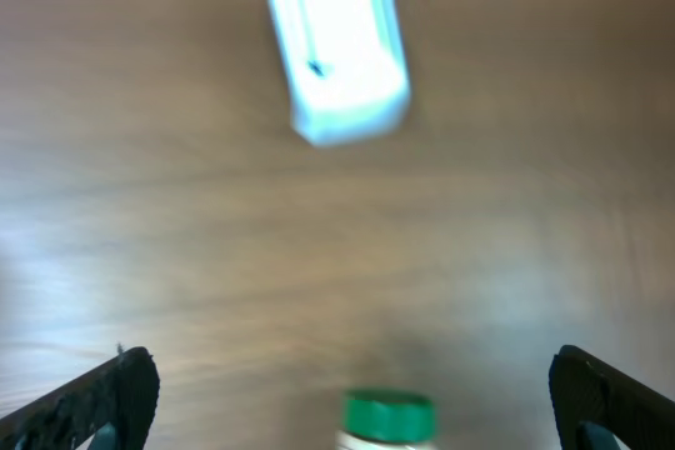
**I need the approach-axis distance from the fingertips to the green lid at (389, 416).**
11.7 centimeters.

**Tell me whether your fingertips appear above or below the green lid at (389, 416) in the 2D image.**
Above.

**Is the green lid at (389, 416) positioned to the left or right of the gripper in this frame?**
Right.

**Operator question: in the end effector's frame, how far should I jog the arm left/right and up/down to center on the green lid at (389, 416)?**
Right by 2.3 centimeters; down by 16.2 centimeters.

